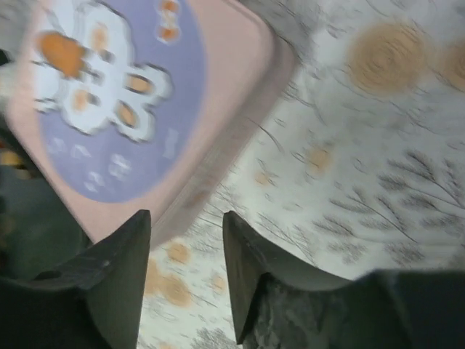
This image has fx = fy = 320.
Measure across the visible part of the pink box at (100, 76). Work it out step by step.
Real size ~ 19.5 cm
Opposite edges: (30, 27), (228, 166)
Apparent size = sqrt((228 - 30)**2 + (166 - 27)**2) = 242 px
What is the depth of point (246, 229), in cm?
11.3
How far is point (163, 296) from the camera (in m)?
0.303
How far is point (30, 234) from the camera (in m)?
0.425
